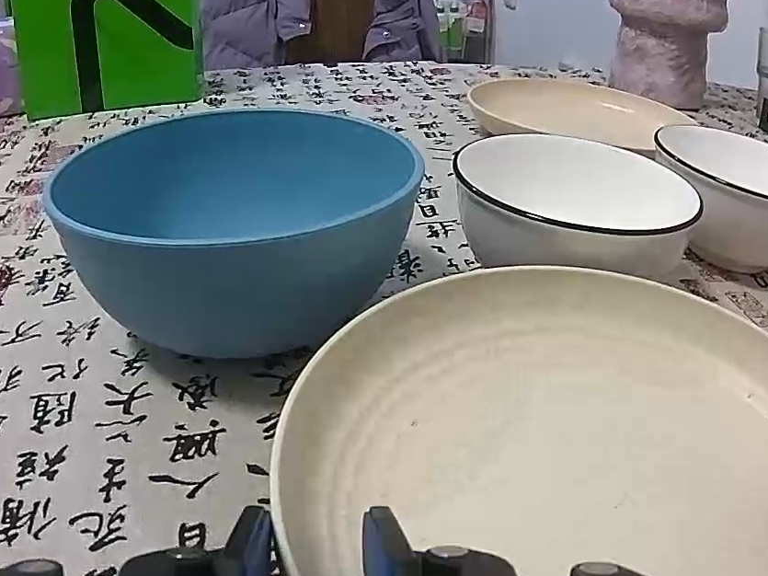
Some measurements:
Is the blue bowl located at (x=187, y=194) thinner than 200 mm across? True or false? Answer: True
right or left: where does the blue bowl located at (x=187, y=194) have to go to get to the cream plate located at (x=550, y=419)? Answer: Right
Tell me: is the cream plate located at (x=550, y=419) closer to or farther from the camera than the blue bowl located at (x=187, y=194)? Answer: Closer
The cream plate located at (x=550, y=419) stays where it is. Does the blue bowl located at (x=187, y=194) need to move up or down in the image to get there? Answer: Down
